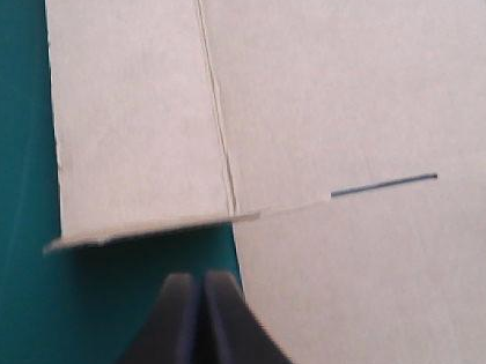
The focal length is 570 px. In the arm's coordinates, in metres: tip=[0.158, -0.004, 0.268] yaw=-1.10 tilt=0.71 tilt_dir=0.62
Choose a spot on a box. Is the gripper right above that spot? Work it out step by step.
Box: at (350, 65)
Spot straight below the gripper: (248, 345)
Gap right in the image: about 0.072 m
Gap up in the image: about 0.164 m
Image right, in the arm's axes = (cos(yaw), sin(yaw)) = (cos(-1.10), sin(-1.10)) = (0.454, -0.891)
Image up, in the arm's axes = (-sin(yaw), cos(yaw)) = (0.891, 0.454)
Move = gap right * image right + gap up * image up = 0.072 * (0.454, -0.891) + 0.164 * (0.891, 0.454) = (0.179, 0.010) m
Goal = tip + move = (0.158, -0.004) + (0.179, 0.010) = (0.337, 0.006) m
Length of the move = sqrt(0.179^2 + 0.010^2) = 0.179 m
Lined up (within 0.02 m)? 0.179 >= 0.02, so no
